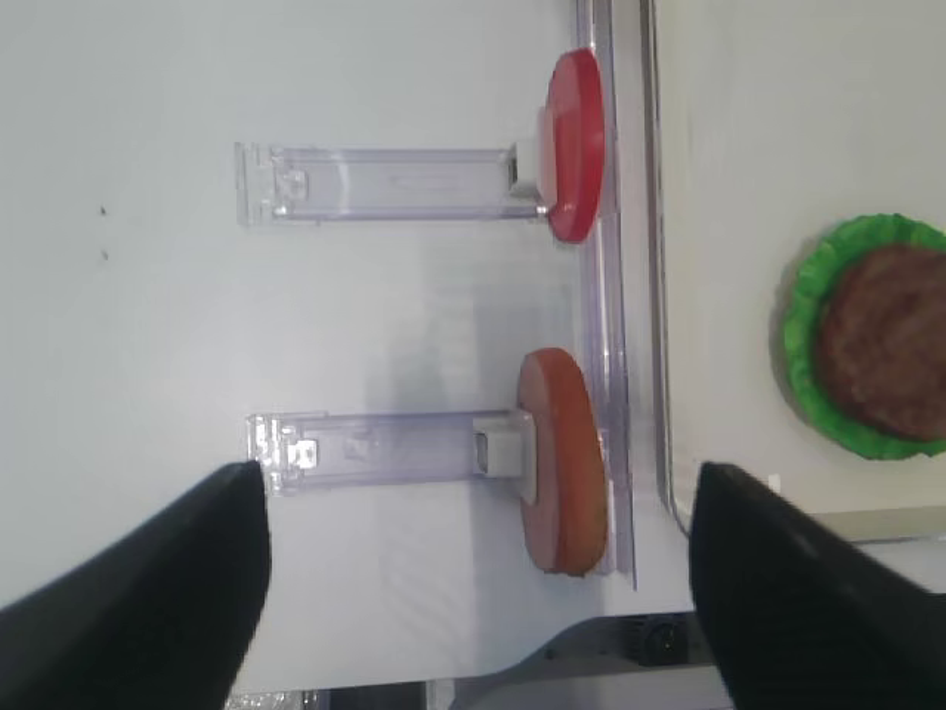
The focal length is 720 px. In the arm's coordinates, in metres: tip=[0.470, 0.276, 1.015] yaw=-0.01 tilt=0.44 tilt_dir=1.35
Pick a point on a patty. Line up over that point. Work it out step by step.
Patty: at (881, 332)
Where the gripper would land: (424, 407)
Error right in the picture: about 0.212 m
Error up in the picture: about 0.035 m
Picture right, in the arm's axes = (cos(yaw), sin(yaw)) = (cos(-0.01), sin(-0.01)) = (1.000, -0.010)
Picture up, in the arm's axes = (-sin(yaw), cos(yaw)) = (0.010, 1.000)
Move = error right * picture right + error up * picture up = 0.212 * (1.000, -0.010) + 0.035 * (0.010, 1.000) = (0.212, 0.033) m
New position = tip + move = (0.470, 0.276) + (0.212, 0.033) = (0.682, 0.309) m
Length of the move = sqrt(0.212^2 + 0.033^2) = 0.215 m
Already lined up (within 0.02 m)? 0.215 >= 0.02, so no
